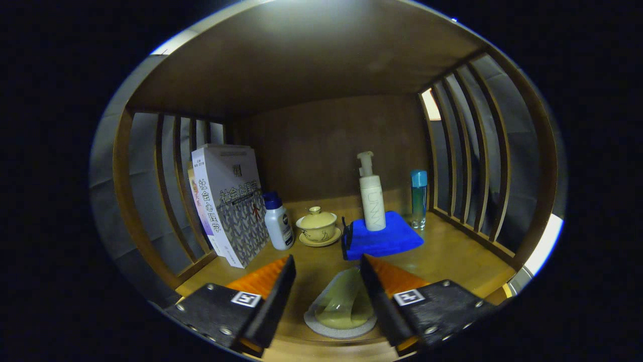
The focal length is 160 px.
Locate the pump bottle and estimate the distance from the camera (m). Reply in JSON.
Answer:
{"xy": [372, 201], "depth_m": 0.311}

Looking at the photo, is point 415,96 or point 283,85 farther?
point 415,96

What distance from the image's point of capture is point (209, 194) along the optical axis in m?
0.206

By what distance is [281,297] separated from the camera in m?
0.082

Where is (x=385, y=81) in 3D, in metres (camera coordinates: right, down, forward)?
(0.122, -0.253, 0.259)

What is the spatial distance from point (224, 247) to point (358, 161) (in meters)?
0.350

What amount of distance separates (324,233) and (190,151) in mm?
334

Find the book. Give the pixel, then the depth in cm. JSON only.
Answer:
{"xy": [233, 201], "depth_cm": 25.8}

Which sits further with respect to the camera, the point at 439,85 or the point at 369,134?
the point at 369,134

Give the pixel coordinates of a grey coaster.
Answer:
(321, 329)

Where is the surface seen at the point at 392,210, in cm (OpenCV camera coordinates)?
(17.0, 6.8, 39.7)

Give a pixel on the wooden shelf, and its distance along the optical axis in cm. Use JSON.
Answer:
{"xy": [452, 261], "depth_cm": 17.3}

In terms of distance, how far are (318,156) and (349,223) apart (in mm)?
203

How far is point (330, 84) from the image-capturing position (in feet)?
0.893

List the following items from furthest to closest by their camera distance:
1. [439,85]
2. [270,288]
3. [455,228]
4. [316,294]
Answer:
[455,228] > [439,85] > [316,294] > [270,288]

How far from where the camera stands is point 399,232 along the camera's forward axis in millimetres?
279

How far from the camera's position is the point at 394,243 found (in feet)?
0.816

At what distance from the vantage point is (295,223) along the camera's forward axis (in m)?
0.419

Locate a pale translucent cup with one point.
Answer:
(341,304)

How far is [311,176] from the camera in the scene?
396 mm

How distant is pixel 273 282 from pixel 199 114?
0.394 m

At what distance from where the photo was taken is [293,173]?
39.7cm
